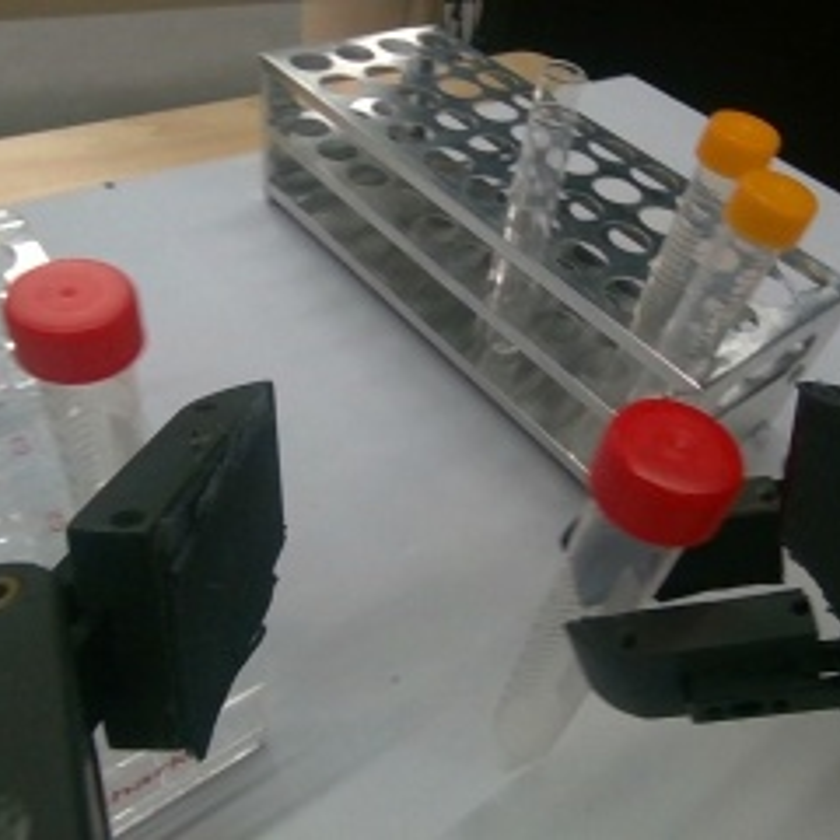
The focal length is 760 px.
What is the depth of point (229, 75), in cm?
202.2
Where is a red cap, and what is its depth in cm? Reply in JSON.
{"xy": [71, 309], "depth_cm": 12.1}
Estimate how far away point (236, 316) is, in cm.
31.6
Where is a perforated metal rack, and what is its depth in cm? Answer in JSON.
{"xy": [397, 113], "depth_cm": 30.8}
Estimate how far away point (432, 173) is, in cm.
27.8
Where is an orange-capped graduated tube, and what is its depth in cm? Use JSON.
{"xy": [740, 138], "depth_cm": 20.9}
